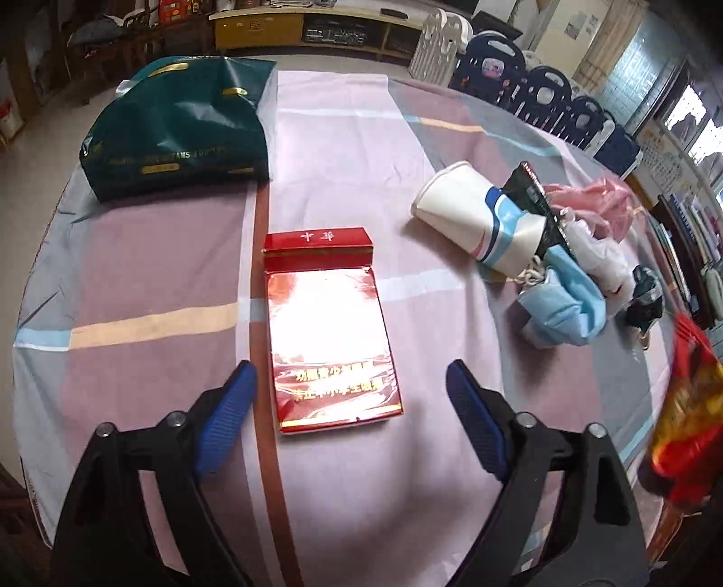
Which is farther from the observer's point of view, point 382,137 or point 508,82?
point 508,82

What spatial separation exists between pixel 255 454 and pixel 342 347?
0.07 meters

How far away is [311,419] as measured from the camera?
0.11 metres

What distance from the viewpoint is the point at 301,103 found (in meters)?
0.24

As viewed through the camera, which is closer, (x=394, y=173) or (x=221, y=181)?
(x=221, y=181)

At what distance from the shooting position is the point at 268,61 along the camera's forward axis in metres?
0.15

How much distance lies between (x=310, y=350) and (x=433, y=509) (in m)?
0.11

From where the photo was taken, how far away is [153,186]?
15.6 cm

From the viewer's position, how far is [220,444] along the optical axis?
0.242 ft

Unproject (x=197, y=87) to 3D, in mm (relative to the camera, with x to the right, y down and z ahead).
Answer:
(-99, -132, 123)

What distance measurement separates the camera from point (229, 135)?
144 millimetres

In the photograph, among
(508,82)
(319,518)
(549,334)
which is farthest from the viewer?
(508,82)

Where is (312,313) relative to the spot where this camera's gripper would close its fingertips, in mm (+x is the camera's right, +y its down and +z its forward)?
(-17, -24, -1)

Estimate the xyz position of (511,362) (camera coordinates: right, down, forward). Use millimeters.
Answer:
(106, 48, 157)

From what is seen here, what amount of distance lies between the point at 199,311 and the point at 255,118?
0.12 metres

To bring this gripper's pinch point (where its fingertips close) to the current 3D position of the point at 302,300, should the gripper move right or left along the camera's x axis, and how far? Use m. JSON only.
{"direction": "left", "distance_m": 0.022}

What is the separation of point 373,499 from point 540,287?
0.518ft

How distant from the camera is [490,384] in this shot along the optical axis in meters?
0.15

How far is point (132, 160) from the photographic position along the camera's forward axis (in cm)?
13.3

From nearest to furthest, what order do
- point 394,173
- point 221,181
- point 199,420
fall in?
1. point 199,420
2. point 221,181
3. point 394,173

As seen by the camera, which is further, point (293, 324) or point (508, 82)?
point (508, 82)

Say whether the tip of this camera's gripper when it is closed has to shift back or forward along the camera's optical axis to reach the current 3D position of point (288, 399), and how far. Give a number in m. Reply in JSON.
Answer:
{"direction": "back", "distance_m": 0.020}

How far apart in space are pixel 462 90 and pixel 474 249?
4.646ft

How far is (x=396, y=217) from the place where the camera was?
0.627 feet

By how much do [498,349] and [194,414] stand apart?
17.0 centimetres

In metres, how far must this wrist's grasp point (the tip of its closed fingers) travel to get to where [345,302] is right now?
0.03

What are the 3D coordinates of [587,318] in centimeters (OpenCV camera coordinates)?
(13.7, 1.6, 11.7)
